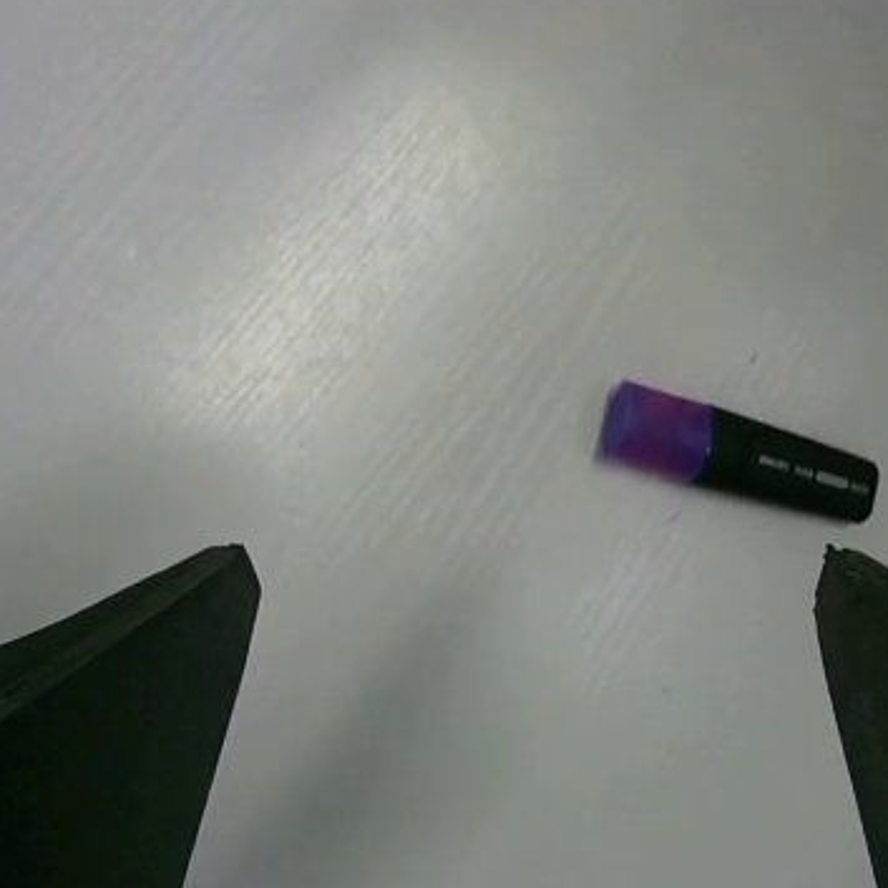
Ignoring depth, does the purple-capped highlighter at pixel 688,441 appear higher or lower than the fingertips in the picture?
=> higher
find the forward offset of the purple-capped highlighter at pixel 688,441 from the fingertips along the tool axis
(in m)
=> 0.126 m
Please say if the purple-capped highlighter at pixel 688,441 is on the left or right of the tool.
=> right
